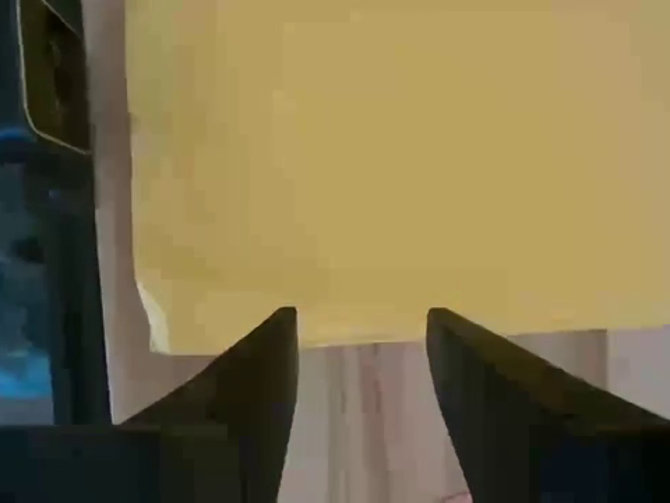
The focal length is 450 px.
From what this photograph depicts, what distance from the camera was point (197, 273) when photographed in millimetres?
182

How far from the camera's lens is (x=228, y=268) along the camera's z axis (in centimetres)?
18.5

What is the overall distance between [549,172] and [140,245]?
184mm

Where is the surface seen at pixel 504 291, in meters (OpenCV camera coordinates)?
(0.078, 0.018, 0.210)

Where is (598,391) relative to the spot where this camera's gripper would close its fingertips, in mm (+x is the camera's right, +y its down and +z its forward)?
(31, 2, -41)

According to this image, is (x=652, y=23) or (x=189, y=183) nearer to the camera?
(x=189, y=183)

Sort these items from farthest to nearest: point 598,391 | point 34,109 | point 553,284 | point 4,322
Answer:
point 553,284
point 4,322
point 34,109
point 598,391

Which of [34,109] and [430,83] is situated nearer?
[34,109]

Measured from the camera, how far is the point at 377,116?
0.196 meters

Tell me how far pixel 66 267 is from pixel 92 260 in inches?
0.41

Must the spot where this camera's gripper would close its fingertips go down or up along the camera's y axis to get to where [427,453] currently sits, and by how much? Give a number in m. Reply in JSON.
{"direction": "down", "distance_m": 0.073}

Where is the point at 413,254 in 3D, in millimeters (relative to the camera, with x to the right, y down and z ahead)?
(35, 2, 201)

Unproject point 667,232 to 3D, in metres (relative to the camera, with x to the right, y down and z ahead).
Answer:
(0.167, -0.009, 0.227)

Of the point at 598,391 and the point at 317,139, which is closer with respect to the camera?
the point at 598,391

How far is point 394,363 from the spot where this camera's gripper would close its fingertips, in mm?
99

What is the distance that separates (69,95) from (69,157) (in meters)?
0.021

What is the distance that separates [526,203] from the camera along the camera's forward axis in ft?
0.692

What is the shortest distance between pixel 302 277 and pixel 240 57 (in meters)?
0.093

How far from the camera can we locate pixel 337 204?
193mm

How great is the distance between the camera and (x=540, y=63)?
8.27 inches

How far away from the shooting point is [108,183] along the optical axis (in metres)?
0.174

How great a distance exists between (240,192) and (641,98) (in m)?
0.198

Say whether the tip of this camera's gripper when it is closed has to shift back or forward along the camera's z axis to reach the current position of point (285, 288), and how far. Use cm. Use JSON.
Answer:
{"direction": "forward", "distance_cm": 8.1}

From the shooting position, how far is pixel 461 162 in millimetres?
204

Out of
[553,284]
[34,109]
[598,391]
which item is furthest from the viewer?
[553,284]

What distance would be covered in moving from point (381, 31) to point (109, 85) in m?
0.114

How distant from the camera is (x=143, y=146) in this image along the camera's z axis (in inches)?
6.95
